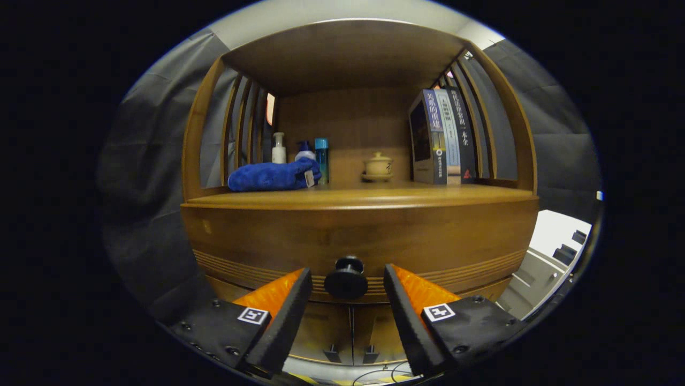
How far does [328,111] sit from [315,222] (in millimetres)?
513

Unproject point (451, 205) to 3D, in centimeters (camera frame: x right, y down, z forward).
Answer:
(11.1, 0.7, 16.5)

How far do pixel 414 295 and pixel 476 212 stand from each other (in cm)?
13.9

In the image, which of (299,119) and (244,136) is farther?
(299,119)

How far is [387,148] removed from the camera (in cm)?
53.5

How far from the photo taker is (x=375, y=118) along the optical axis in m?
0.519

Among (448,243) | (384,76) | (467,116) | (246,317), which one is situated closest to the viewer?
(246,317)

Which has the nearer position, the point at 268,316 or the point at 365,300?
the point at 268,316

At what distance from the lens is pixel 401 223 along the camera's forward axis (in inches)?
6.78

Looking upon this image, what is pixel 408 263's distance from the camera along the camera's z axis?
0.179 meters

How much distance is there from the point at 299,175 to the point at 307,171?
44 millimetres

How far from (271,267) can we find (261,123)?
482 mm

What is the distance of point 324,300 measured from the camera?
7.29 inches

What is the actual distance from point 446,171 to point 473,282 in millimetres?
253

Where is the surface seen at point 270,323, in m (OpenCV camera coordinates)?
(-0.040, 0.074, 0.062)

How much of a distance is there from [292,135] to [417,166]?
0.429 metres

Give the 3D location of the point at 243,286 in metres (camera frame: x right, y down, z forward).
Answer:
(-0.165, 0.155, 0.209)

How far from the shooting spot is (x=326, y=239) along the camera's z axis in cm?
18.2

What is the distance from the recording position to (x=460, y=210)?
16.5cm

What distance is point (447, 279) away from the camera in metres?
0.180

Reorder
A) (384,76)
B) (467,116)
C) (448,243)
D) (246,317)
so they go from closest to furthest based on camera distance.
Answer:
(246,317) < (448,243) < (467,116) < (384,76)

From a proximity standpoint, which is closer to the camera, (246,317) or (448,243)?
(246,317)

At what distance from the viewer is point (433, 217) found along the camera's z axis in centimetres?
16.9
